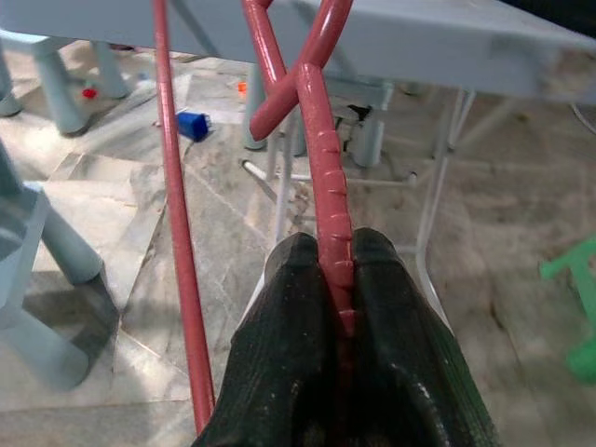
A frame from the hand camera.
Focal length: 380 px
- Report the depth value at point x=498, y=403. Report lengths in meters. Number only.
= 0.836
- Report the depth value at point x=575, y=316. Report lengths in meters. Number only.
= 1.005
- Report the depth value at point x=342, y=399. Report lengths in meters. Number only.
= 0.067
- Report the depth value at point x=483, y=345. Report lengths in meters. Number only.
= 0.918
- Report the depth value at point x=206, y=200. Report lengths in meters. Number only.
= 1.138
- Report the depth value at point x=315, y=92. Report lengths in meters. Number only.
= 0.085
